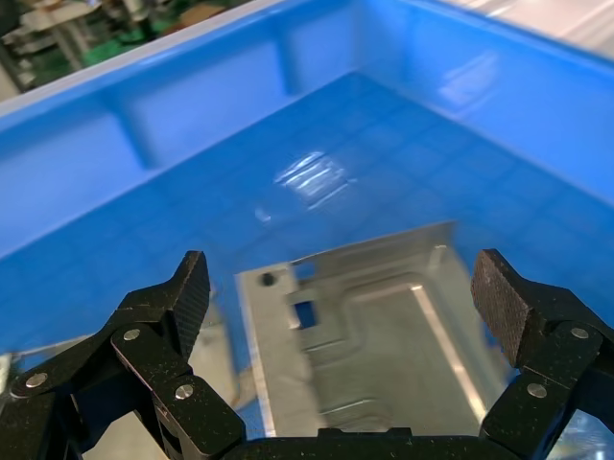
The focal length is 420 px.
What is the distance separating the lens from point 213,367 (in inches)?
7.34

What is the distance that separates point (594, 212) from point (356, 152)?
5.60 inches

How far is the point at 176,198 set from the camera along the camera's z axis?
25.9 centimetres

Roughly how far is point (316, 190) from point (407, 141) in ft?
0.25

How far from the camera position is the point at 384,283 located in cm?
21.1

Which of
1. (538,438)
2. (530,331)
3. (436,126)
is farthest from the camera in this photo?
(436,126)

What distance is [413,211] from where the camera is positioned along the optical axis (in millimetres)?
241

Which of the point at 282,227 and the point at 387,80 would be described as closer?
the point at 282,227

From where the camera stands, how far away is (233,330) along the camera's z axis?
0.654 feet

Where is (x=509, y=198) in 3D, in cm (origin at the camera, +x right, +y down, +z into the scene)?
(11.8, -1.8, 24.1)

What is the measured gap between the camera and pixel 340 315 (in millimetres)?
202

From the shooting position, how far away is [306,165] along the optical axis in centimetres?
27.1

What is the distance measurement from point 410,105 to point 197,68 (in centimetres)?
15.2

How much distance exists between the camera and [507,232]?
226mm

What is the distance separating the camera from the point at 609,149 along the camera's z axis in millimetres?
222

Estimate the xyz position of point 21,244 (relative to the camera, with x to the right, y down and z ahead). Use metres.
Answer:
(-0.166, 0.009, 0.242)

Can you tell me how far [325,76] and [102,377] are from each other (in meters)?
0.28

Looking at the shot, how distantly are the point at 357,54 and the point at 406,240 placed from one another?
184 millimetres

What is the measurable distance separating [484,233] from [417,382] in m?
0.10

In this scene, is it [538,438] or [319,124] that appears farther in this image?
[319,124]

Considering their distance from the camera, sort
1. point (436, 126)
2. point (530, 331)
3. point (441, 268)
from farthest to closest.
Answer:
point (436, 126) > point (441, 268) > point (530, 331)

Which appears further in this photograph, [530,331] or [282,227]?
[282,227]

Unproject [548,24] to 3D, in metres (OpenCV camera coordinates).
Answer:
(0.216, -0.185, 0.372)
